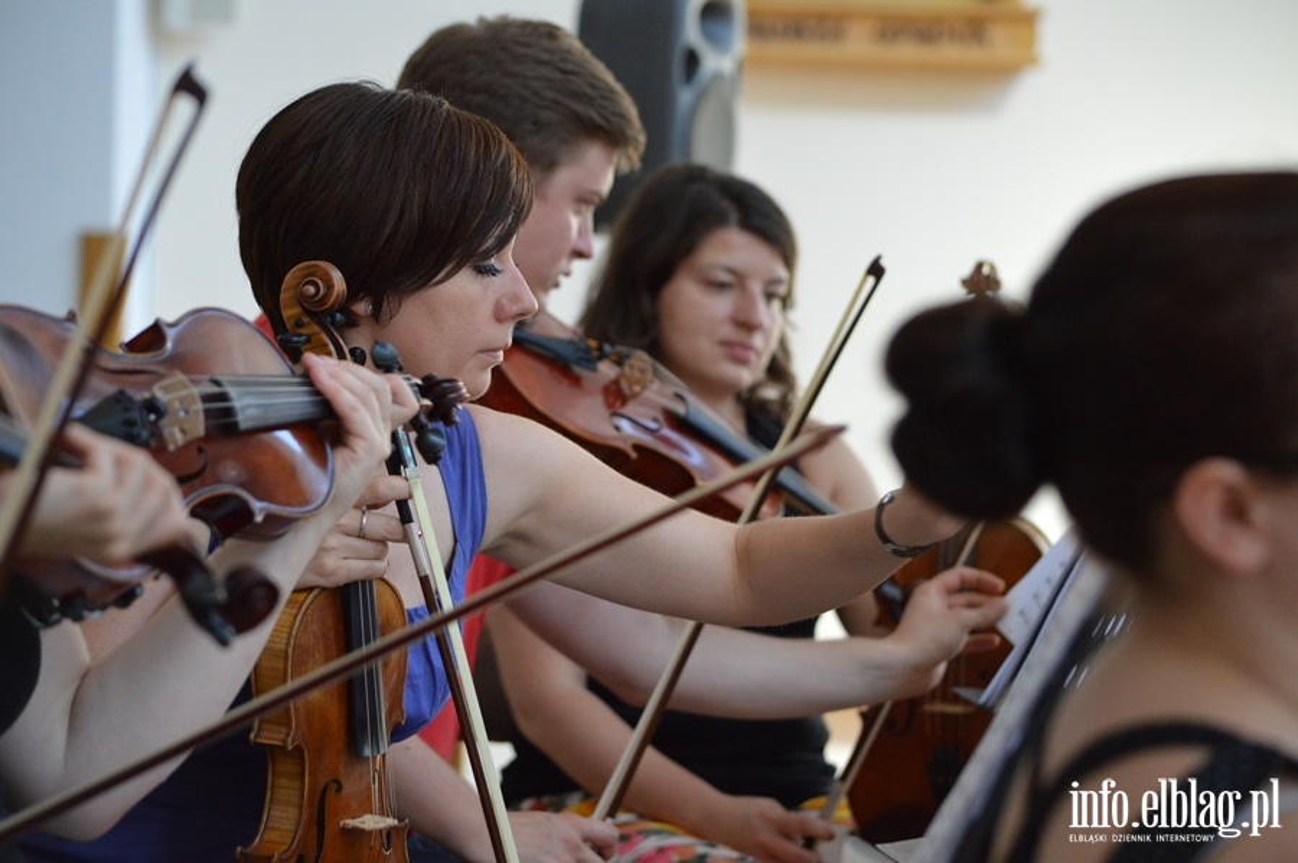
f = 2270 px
camera distance: the violin located at (939,712) less than the violin bridge located at (179,410)?
A. No
B. Yes

A

Need depth of pixel (401,287) from the camera.
A. 0.8 meters
B. 1.7 meters

B

Give me the depth of pixel (1269,505).
A. 0.9 meters
B. 1.2 meters

B

Pixel (1269,505) from the violin bridge located at (179,410), distance?
A. 0.6 meters
B. 1.0 meters

A

Tell me if pixel (505,106) is beyond 0.93 meters from the camera.
A. No
B. Yes

B

